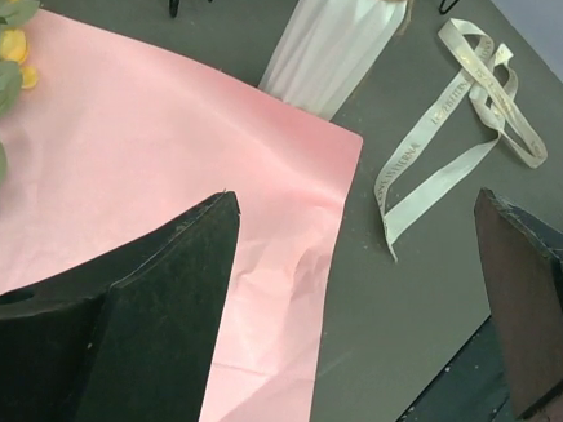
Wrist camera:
Q1. In image terms, is the salmon-pink paper located at column 131, row 130 left of the end effector? (yes/no)
A1. yes

Q2. Tell me the sideways offset of the white ribbed vase located at column 340, row 27 relative to the end effector. (in cm) Roughly is fine. Number only. Positive means right.
A2. -1

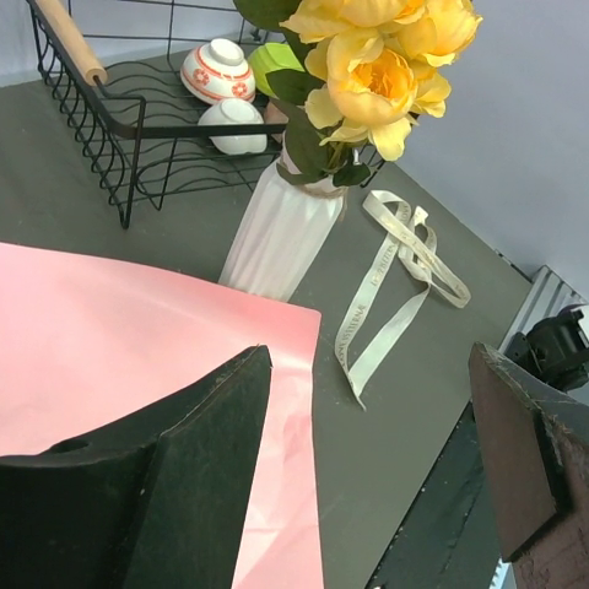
Q3. In image terms, is the salmon-pink paper located at column 79, row 340 left of the end effector? (yes/no)
A3. yes

